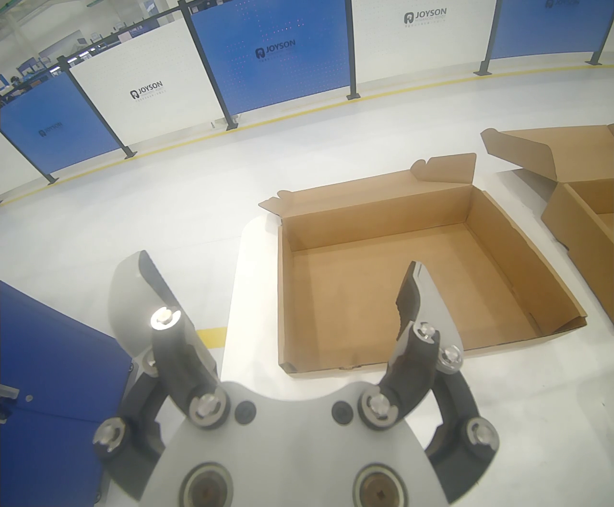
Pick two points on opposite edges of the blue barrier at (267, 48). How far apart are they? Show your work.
Physical size ~ 143.9 cm
Opposite edges: (209, 63), (346, 29)
Size in the image = sqrt((346 - 209)**2 + (63 - 29)**2) = 141 px
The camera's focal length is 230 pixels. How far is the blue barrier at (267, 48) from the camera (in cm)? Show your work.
Distance from the camera = focal length * physical size / size in the image = 230 * 143.9 / 141 = 234.7 cm
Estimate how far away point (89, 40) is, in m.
2.31
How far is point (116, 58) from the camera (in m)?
2.15
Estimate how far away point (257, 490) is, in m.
0.05
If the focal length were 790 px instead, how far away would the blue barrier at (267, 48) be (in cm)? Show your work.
Distance from the camera = focal length * physical size / size in the image = 790 * 143.9 / 141 = 806.2 cm
